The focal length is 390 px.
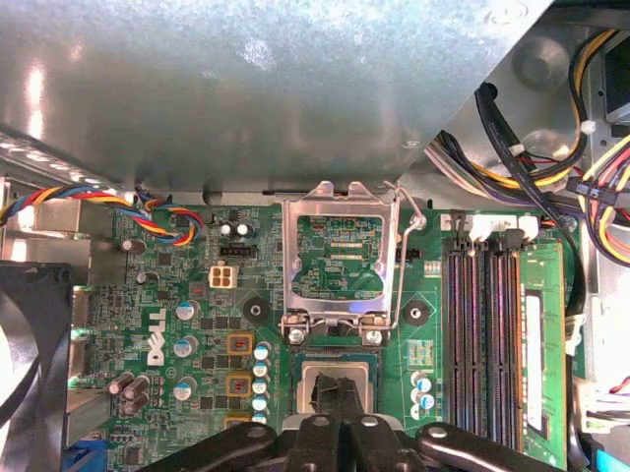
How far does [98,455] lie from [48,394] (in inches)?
2.42

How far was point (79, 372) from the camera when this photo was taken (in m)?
0.175

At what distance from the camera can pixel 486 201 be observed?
0.197 metres

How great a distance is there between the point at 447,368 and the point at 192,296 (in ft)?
0.401

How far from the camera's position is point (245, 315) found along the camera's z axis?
18.3cm

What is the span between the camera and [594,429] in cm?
15.8

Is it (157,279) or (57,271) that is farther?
(157,279)

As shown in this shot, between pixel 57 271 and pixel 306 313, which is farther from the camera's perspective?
pixel 306 313

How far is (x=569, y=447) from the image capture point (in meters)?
0.145

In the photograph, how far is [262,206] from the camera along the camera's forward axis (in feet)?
0.618

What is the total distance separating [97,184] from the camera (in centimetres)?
18.3

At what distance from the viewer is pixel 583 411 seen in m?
0.158

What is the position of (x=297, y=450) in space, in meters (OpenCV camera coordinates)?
(-0.004, 0.049, 0.089)

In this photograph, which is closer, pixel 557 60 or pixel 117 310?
pixel 117 310

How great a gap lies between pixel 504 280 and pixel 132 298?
0.573 ft

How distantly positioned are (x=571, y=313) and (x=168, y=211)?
0.193m

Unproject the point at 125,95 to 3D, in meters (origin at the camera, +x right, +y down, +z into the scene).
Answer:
(-0.045, -0.035, 0.092)
